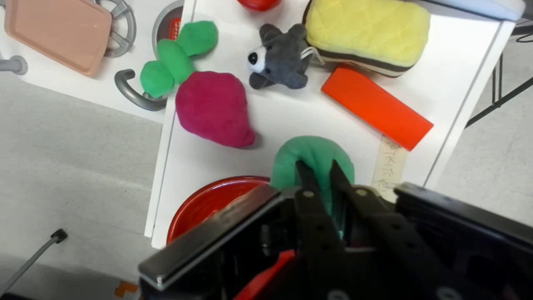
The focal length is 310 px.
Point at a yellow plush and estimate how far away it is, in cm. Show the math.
Location: (367, 33)
Opposite edges: (303, 20), (425, 44)
Size in the image = sqrt((425 - 303)^2 + (44 - 20)^2) = 124 px
True size: about 8.5 cm
Depth = focal length * true size / size in the image = 310 * 8.5 / 124 = 21.2 cm
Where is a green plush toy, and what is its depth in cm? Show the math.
Location: (165, 72)
Opposite edges: (144, 89), (211, 21)
Size in the image = sqrt((211 - 144)^2 + (89 - 21)^2) = 95 px
True size: about 8.2 cm
Depth = focal length * true size / size in the image = 310 * 8.2 / 95 = 26.8 cm
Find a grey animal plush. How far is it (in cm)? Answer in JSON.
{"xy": [278, 65], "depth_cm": 21.7}
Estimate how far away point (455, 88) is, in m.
0.25
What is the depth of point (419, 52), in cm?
20.9
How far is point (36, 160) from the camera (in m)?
1.31
